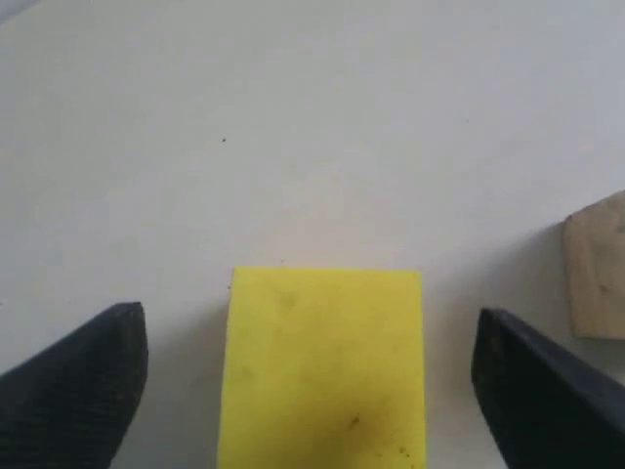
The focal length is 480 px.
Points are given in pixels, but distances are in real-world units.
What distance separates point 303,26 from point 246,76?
3.8 centimetres

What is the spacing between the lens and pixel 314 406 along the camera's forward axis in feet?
0.456

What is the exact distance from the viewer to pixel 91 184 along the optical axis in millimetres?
223

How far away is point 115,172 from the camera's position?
22.4 centimetres

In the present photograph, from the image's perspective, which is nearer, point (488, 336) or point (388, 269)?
point (488, 336)

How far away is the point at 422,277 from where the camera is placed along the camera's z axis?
20.6 cm

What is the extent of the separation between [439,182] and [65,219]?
17.0 cm

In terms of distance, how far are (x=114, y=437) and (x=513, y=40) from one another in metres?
0.228

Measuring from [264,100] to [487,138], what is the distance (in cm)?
10.5

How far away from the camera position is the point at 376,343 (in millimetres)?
143

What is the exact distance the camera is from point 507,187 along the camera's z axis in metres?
0.213

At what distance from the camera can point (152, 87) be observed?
9.20 inches

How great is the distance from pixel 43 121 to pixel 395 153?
16.8cm

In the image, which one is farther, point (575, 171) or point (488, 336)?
point (575, 171)

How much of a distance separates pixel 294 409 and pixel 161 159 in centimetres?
13.4

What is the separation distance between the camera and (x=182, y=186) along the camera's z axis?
0.724 feet

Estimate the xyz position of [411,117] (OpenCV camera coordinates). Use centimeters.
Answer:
(4.7, -4.4, 22.3)

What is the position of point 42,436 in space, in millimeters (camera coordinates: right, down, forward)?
(-42, 35, 76)

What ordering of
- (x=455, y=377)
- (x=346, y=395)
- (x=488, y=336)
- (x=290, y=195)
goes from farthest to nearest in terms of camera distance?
(x=290, y=195) → (x=455, y=377) → (x=346, y=395) → (x=488, y=336)

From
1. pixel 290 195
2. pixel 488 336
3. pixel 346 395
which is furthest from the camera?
pixel 290 195

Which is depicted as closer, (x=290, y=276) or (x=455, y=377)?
(x=290, y=276)

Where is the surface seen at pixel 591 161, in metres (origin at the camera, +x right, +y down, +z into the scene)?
(0.124, -0.022, 0.214)

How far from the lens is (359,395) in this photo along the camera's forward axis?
0.139m
